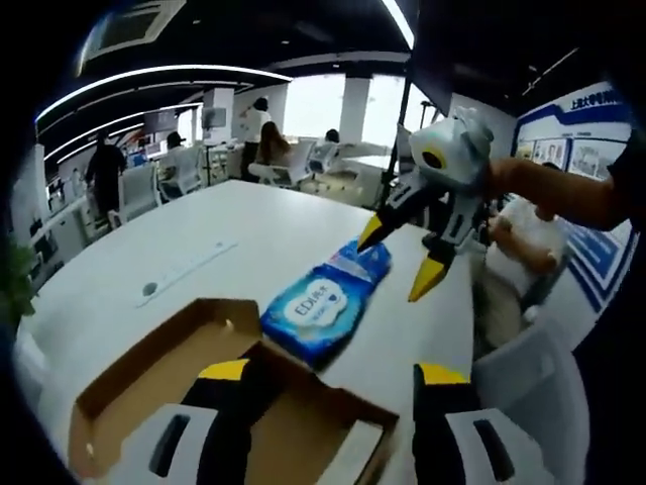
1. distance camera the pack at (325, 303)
Around 1.1 ft.
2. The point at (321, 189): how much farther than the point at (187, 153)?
Around 4.9 ft.
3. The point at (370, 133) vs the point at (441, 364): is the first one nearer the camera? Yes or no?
No.
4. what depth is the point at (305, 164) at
Around 7.7 ft.
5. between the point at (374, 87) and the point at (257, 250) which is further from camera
The point at (374, 87).
